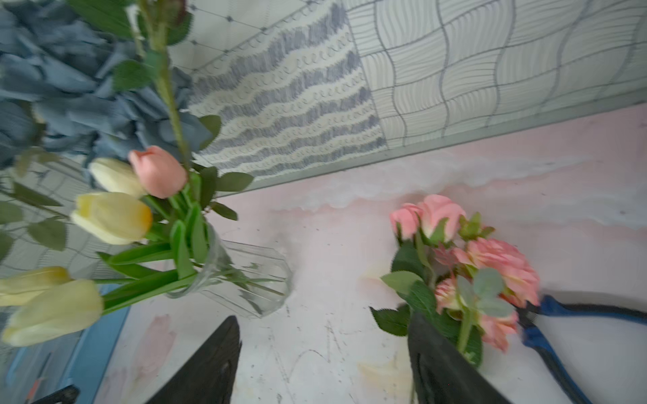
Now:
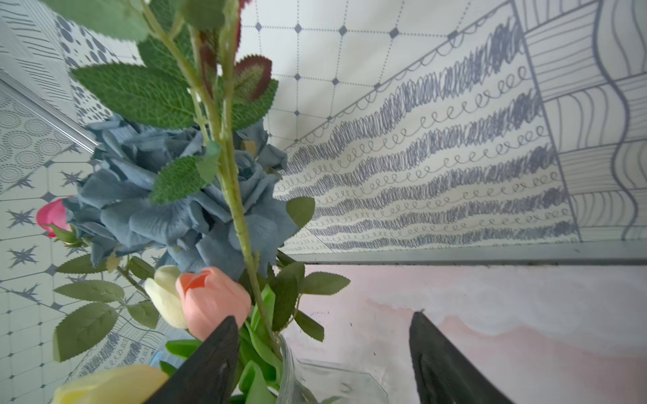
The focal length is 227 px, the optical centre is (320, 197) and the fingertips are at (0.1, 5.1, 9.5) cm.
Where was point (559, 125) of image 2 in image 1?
[369, 73]
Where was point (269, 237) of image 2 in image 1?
[190, 136]
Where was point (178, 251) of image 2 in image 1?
[118, 141]
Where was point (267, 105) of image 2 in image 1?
[186, 31]
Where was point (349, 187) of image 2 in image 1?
[248, 117]
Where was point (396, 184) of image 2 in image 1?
[284, 114]
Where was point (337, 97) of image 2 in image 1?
[232, 33]
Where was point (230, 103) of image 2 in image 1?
[164, 25]
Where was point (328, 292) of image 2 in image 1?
[235, 189]
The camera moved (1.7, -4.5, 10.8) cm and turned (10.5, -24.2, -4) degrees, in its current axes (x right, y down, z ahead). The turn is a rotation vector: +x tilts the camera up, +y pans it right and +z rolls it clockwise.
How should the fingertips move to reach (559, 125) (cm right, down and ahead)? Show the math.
Same point in image 1: (369, 73)
Lens distortion: small
Without the rotation = (369, 73) rotated by (-10.5, 24.2, 4) degrees = (486, 111)
Disparity in x = 486 − 559 = -73 px
Pixels from centre = 486 − 320 = 166 px
Depth = (focal length × move right − pixels from centre × move ahead) / disparity = (227 × 1.7 − 166 × 10.8) / (-73) = (385.9 − 1792.8) / (-73) = -1406.9 / (-73) = 19.3 cm
Right of the camera ≈ 20.5 cm
Down from the camera ≈ -5.7 cm
Offset = (right, down, depth) − fingertips = (20.5, -5.7, 19.3) − (0.1, 5.1, 9.5) = (20.4, -10.8, 9.8) cm
Would closing now pinch that exact spot? no
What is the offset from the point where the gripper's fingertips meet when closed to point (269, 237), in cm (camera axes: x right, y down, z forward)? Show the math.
Same point in image 1: (190, 136)
Lens distortion: small, but non-square pixels can throw off triangulation
Estimated depth ≈ 16.9 cm
Right of the camera ≈ -3.8 cm
Down from the camera ≈ 2.8 cm
Offset = (right, down, depth) − fingertips = (-3.8, 2.8, 16.9) − (0.1, 5.1, 9.5) = (-3.9, -2.3, 7.4) cm
Would closing now pinch that exact spot? no
